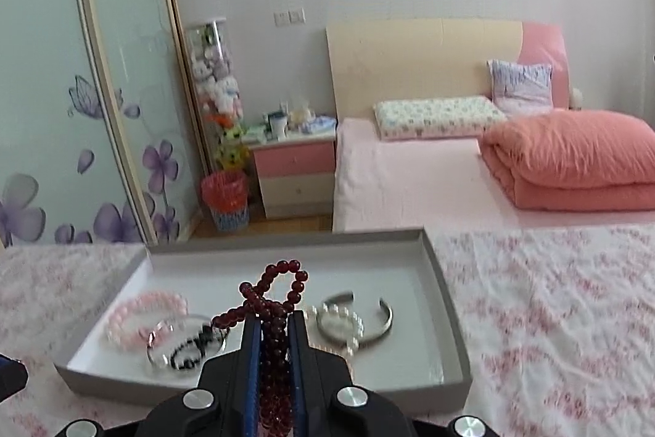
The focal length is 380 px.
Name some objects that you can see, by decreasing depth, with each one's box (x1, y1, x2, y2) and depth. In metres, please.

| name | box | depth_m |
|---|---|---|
| red trash bin | [201, 170, 249, 232] | 2.049 |
| pink white nightstand | [249, 129, 336, 218] | 2.036 |
| floral pillow | [488, 60, 553, 116] | 1.681 |
| floral pillow | [375, 96, 506, 140] | 1.587 |
| pink bead bracelet | [105, 291, 187, 351] | 0.352 |
| silver bangle | [146, 315, 229, 372] | 0.343 |
| silver bangle | [315, 291, 393, 354] | 0.288 |
| white pearl bracelet | [305, 303, 364, 360] | 0.286 |

